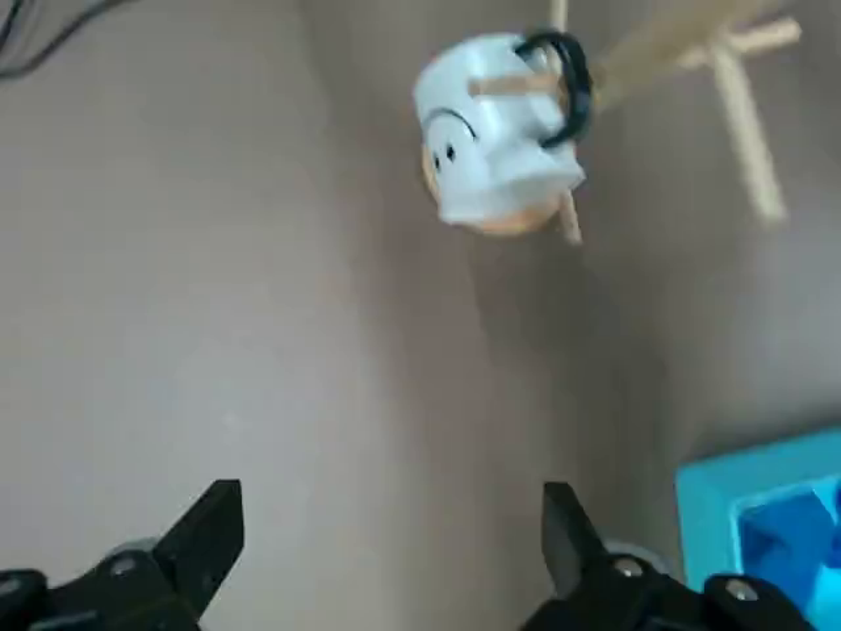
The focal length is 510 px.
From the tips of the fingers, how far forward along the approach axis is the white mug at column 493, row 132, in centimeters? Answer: Approx. 14.9 centimeters
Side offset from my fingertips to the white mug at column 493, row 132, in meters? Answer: Right by 0.045 meters
